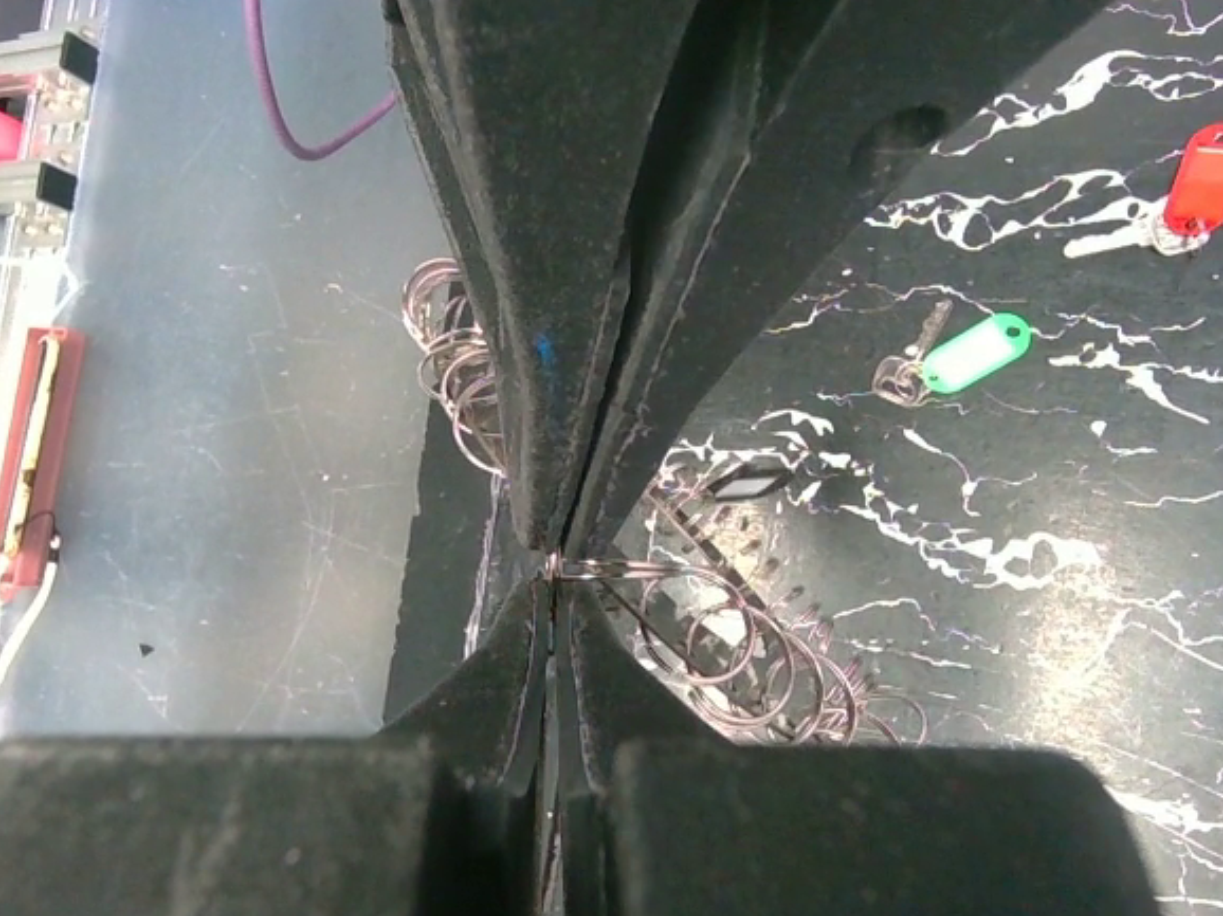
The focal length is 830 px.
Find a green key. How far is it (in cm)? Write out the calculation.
Position in the image: (997, 341)
Endpoints: (925, 382), (1027, 324)
Apparent size = √((1027 − 925)² + (382 − 324)²) = 117 px
Actual size ≈ 5.1 cm
Depth = focal length × actual size / apparent size = 830 × 5.1 / 117 = 36.2 cm
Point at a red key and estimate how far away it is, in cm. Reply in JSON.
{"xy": [1209, 168], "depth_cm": 34.7}
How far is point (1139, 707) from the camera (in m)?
0.344
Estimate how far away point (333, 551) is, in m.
0.529
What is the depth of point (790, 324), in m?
0.420
